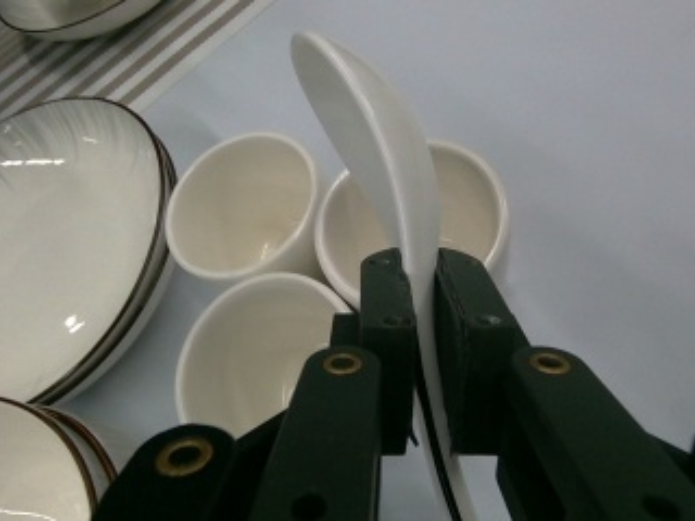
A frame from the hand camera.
1. which of the point at 502,109 and the wide ribbed plate located at 16,242 does the camera see from farther away
Use a full sentence.
Of the point at 502,109 and the wide ribbed plate located at 16,242, the more distant from the viewpoint is the wide ribbed plate located at 16,242.
2. Which object lies further away from the lens, the point at 646,77 or the point at 246,407? Use a full sentence.
Between the point at 646,77 and the point at 246,407, the one lying at greater depth is the point at 646,77.
3. Does the point at 72,37 appear closer to the camera than the point at 598,276 in this picture?
No
4. How do the point at 609,374 and the point at 515,370 compare, which is closer to the camera? Use a full sentence.
Of the point at 609,374 and the point at 515,370, the shallower in depth is the point at 515,370.
5. What's the 3D distance the point at 609,374 to the wide ribbed plate located at 16,242? Use a full sentence.
The straight-line distance between the point at 609,374 and the wide ribbed plate located at 16,242 is 32.0 cm.
6. What's the 3D distance the point at 515,370 to the point at 598,276? Use a full sentence.
The point at 515,370 and the point at 598,276 sit about 14.7 cm from each other.
